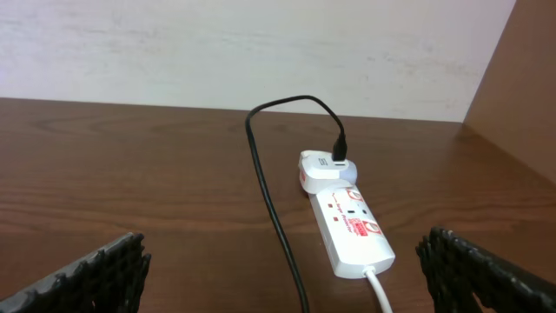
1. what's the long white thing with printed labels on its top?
a power strip
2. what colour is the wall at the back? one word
White
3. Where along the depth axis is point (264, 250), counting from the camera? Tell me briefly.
305 millimetres from the camera.
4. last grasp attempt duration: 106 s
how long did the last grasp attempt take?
The last grasp attempt took 106 s.
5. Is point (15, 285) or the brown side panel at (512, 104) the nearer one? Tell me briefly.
Looks like point (15, 285).
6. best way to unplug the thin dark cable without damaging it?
grip the plug, not the cord
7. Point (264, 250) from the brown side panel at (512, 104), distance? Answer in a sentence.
It's about 584 millimetres.
